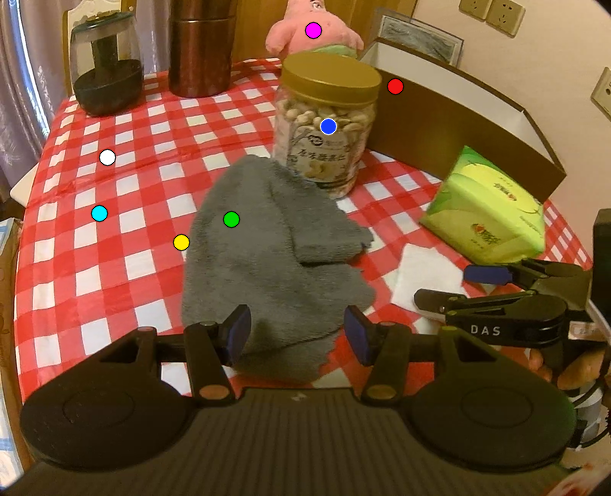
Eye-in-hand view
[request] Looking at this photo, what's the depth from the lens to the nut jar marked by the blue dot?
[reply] About 9.1 inches.
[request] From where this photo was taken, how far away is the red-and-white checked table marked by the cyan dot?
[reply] About 9.8 inches.
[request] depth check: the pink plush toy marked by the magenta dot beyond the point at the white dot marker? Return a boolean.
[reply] True
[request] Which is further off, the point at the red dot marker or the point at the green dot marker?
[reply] The point at the red dot marker.
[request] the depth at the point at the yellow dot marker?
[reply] About 9.8 inches.
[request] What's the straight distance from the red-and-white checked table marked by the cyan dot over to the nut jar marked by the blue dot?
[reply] About 9.8 inches.
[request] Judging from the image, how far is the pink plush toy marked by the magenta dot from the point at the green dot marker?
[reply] About 15.8 inches.
